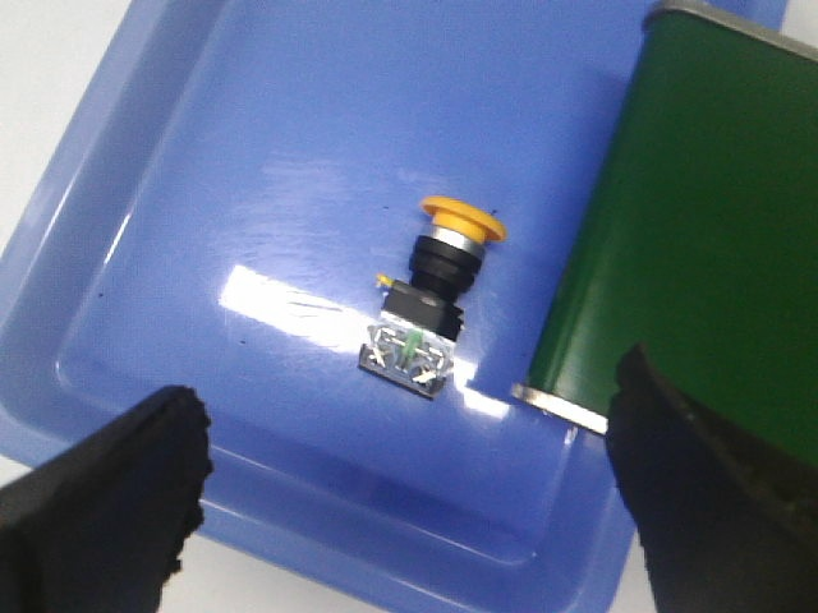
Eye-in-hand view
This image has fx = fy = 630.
Suppose a light puff of air blows the green conveyor belt at 690,244 slightly toward the camera's right. Do the green conveyor belt at 690,244 and the small push button at 424,298 end up further apart or closer together?
Answer: Further apart
If we want the small push button at 424,298 and the green conveyor belt at 690,244 less likely to touch, which way should the green conveyor belt at 690,244 be nudged sideways in the picture, right or left?
Answer: Right
Does the part of the shallow blue plastic tray at 193,192 lie within pixel columns width / 2 to width?
Answer: No
